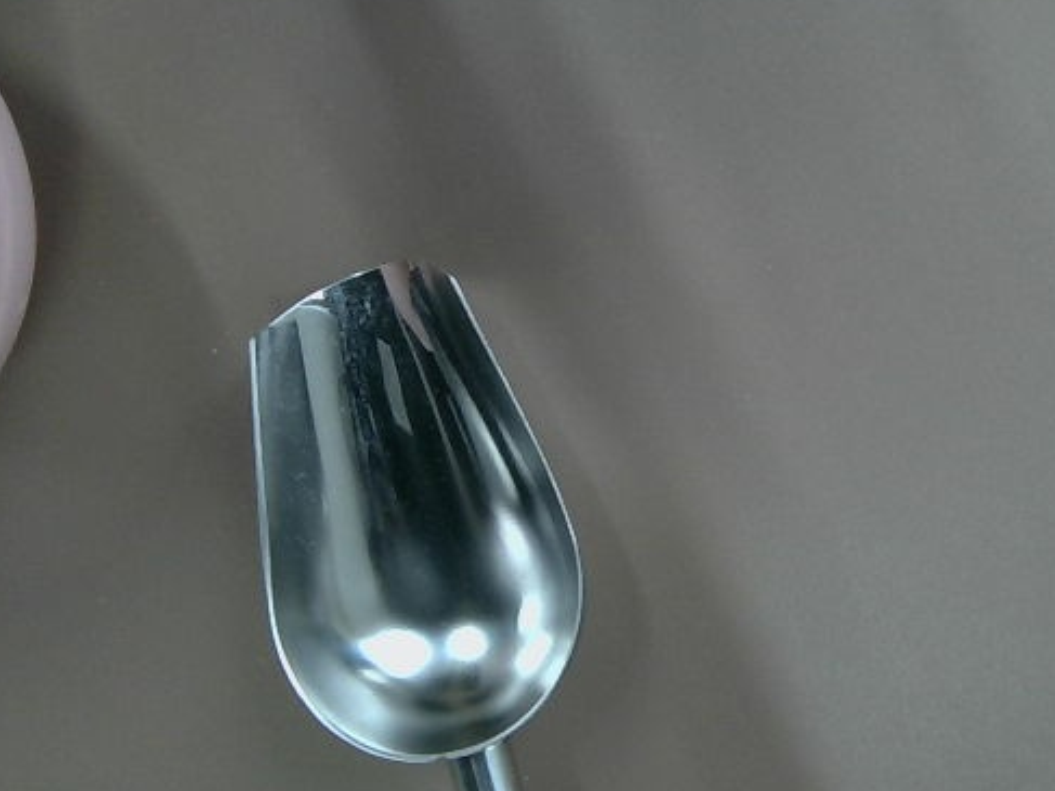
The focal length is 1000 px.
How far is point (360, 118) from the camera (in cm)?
31.5
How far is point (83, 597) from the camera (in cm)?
35.1
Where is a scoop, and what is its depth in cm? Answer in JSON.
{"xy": [419, 538], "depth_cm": 30.1}
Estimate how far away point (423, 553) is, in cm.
30.1
